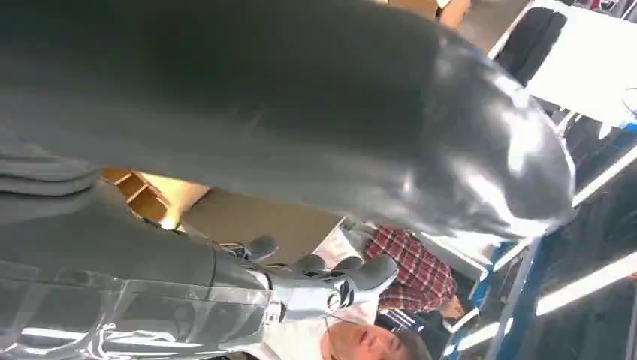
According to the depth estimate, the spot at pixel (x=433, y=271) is 8 feet from the camera.
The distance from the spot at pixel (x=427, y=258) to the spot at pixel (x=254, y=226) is 7 feet.
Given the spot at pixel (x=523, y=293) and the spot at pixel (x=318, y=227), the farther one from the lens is the spot at pixel (x=523, y=293).
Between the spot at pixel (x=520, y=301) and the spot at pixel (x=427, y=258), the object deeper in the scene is the spot at pixel (x=520, y=301).
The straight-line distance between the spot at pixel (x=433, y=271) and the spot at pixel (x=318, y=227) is 7 feet.
